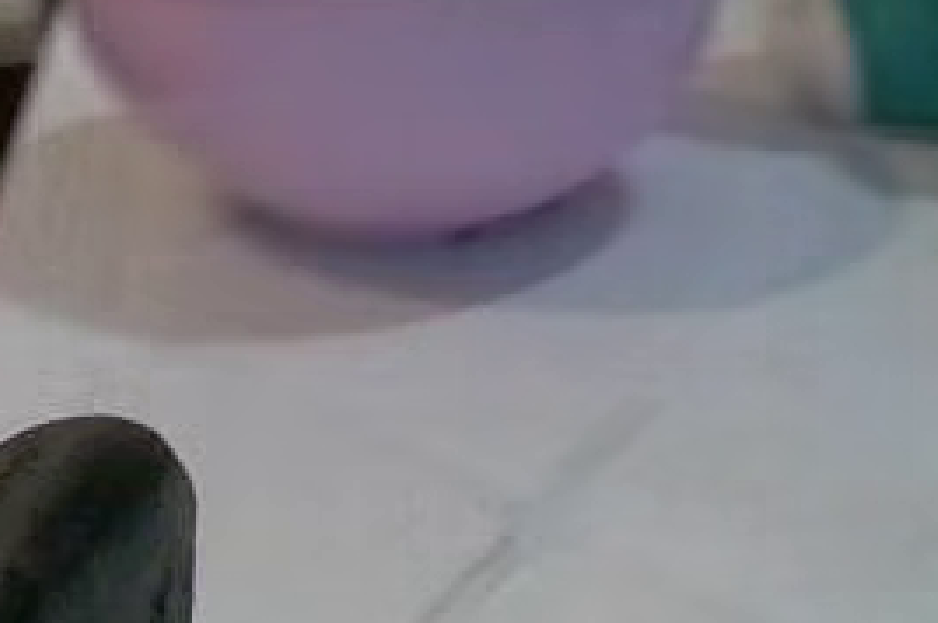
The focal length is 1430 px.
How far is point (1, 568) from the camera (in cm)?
7.3
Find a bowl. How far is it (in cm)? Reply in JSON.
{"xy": [397, 36], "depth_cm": 23.5}
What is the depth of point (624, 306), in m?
0.270
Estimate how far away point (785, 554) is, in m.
0.205
